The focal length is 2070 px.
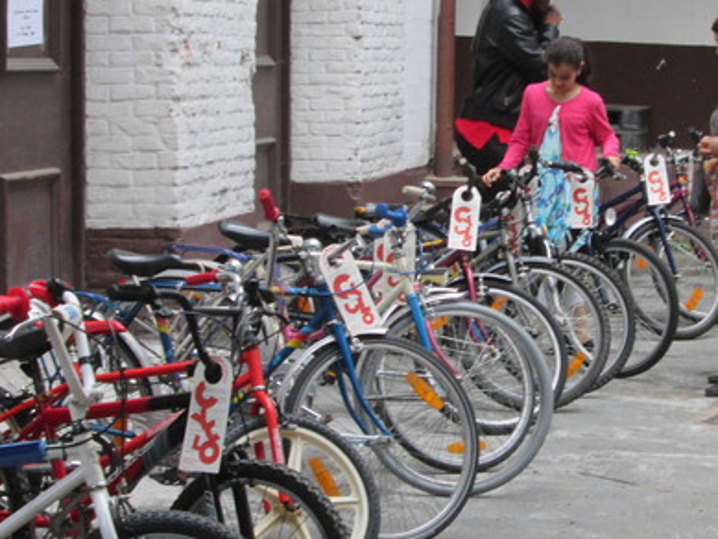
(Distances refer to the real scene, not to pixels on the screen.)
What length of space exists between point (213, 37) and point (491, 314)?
363 centimetres

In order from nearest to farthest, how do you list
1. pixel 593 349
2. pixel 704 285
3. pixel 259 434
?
pixel 259 434
pixel 593 349
pixel 704 285

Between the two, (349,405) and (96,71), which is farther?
(96,71)

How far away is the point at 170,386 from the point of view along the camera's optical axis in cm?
539

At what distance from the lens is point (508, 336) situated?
23.4ft

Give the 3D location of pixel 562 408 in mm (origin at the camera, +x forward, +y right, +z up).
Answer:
(9013, 888, -610)

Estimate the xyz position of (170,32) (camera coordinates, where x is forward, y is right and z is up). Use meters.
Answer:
(9.77, -0.88, 1.11)

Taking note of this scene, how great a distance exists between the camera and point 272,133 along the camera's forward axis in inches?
504

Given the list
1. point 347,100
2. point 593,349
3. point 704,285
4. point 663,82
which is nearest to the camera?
point 593,349

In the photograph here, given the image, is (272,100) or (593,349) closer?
(593,349)

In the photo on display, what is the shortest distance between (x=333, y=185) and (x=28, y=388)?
7393mm

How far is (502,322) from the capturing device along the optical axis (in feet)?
23.3

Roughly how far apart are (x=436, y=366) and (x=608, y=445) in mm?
1951

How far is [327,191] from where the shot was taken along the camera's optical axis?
1306 cm

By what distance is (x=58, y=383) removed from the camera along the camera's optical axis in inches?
223

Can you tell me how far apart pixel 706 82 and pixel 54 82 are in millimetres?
8891

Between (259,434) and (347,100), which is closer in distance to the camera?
(259,434)

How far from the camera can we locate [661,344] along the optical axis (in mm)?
9640

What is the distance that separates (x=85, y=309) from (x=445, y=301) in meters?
1.57

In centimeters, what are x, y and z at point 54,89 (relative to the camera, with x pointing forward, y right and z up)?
(959, -139, 82)

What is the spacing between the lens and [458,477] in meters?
6.66

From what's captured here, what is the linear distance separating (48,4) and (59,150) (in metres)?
0.67

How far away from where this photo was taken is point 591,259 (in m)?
8.96
